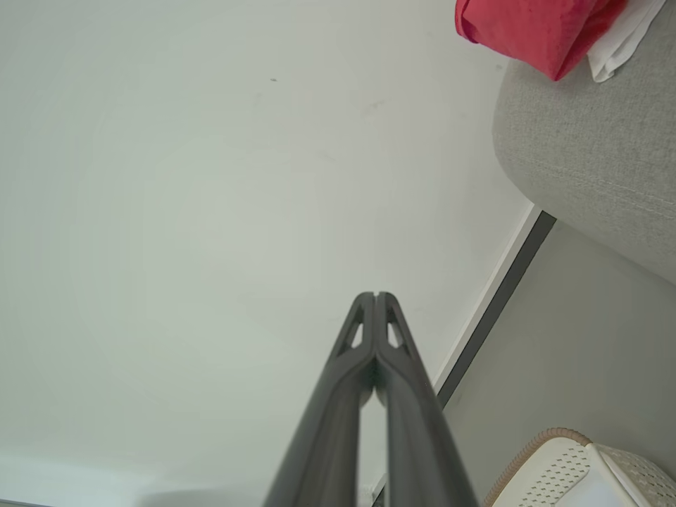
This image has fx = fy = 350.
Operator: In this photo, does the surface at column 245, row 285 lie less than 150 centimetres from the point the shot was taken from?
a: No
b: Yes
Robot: b
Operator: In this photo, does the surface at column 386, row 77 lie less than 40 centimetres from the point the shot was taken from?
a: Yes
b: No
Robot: b
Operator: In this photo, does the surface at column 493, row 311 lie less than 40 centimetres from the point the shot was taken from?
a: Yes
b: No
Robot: b
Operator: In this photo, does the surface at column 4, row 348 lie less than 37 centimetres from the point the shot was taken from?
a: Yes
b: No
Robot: b
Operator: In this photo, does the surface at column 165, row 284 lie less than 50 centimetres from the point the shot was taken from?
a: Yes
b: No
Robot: b
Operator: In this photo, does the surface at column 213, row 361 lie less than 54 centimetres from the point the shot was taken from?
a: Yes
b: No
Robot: b
